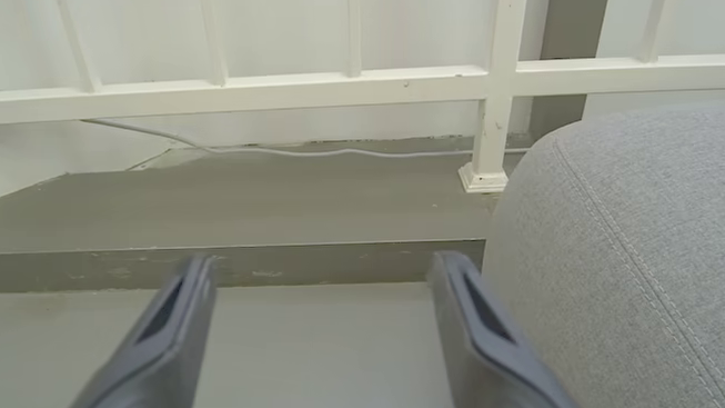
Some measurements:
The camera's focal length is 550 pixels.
Find the depth of the spot at (395, 272).
a: 19 cm
b: 81 cm
c: 39 cm
b
Out of the spot at (434, 62) and the spot at (148, 246), which is closer in?
a: the spot at (434, 62)
b: the spot at (148, 246)
b
The spot at (88, 151): less than 80 cm from camera?
a: Yes
b: No
b
What is the Euclidean distance between the spot at (395, 272) and the spot at (571, 254)?
a: 62 cm
b: 21 cm
c: 43 cm
d: 30 cm
c
